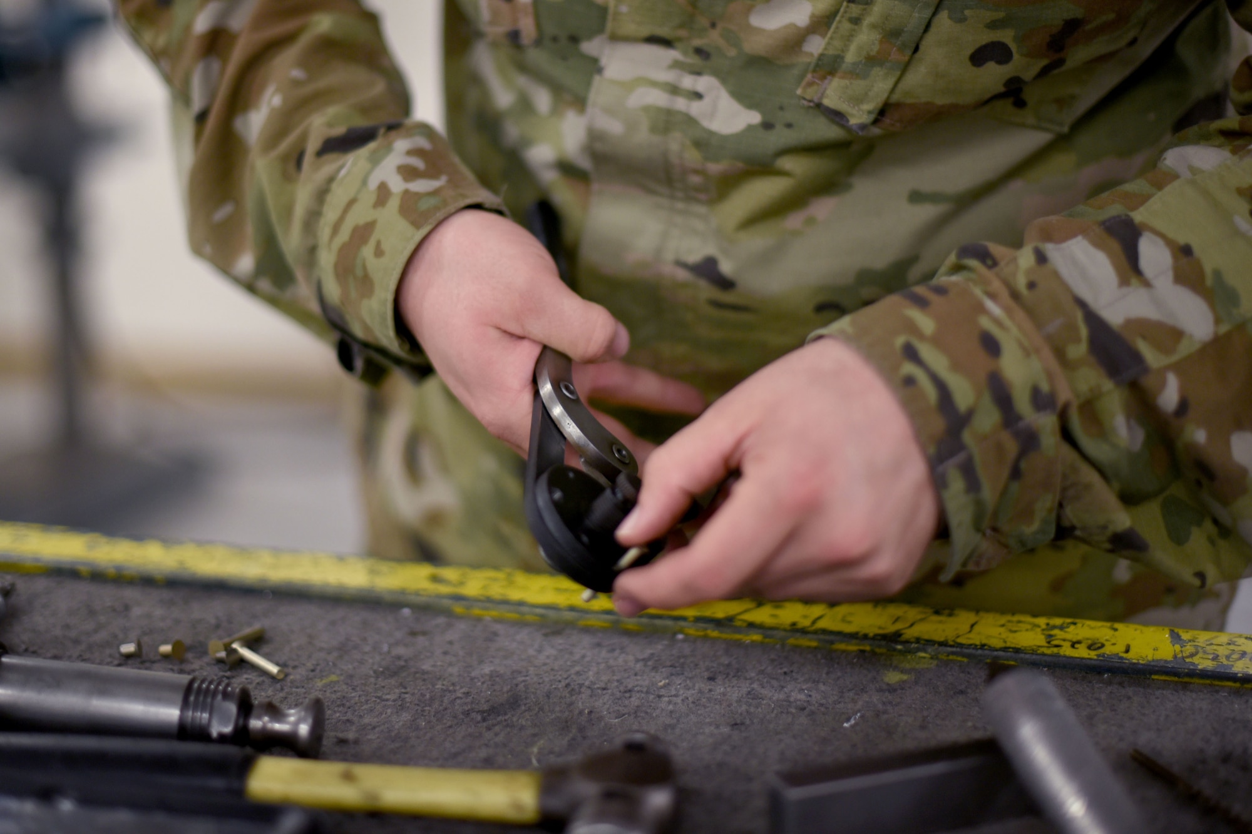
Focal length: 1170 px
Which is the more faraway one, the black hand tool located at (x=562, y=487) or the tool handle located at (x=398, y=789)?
The black hand tool.

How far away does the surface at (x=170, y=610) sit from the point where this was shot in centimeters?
60.9 centimeters.

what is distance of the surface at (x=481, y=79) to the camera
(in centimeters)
72.6 centimeters.

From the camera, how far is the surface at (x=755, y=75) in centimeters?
61.4 centimeters.

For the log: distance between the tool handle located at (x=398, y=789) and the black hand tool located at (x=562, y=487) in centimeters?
13.7 centimeters.

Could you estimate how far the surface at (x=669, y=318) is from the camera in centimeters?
69.5 centimeters.

